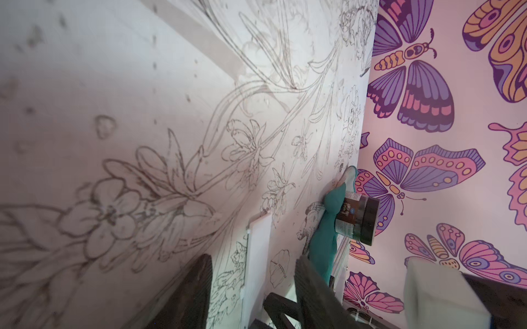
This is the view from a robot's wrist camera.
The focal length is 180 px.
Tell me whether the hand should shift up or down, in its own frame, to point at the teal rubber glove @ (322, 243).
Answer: You'd move down.
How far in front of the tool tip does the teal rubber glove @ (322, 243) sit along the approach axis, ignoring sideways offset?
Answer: 0.101 metres in the pointing direction.
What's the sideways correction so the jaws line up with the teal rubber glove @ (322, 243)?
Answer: Best guess: 0.087 metres to the right.
